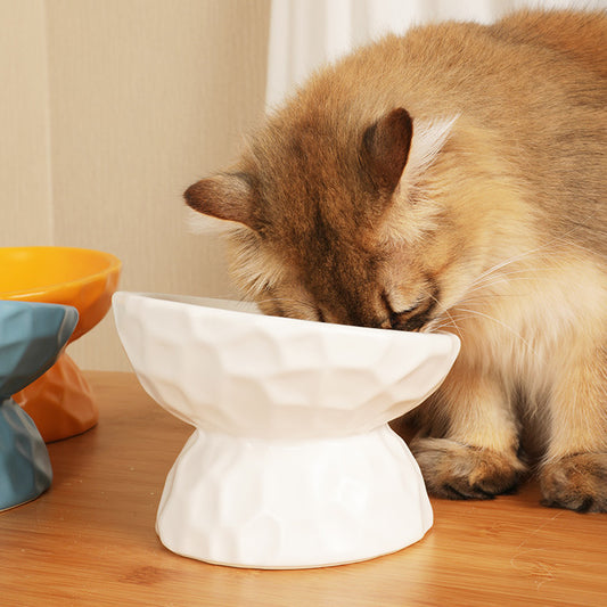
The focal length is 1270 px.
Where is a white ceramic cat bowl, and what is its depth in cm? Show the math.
Location: (284, 432)
Opposite edges: (116, 322), (431, 521)
Size in the image = √((431 - 116)² + (521 - 322)²) = 373 px
Real size ≈ 15.0 cm
Distance = focal length × real size / size in the image = 1270 × 15.0 / 373 = 51.1 cm
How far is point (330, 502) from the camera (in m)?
0.51
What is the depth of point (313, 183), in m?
0.64
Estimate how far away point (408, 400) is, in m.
0.53
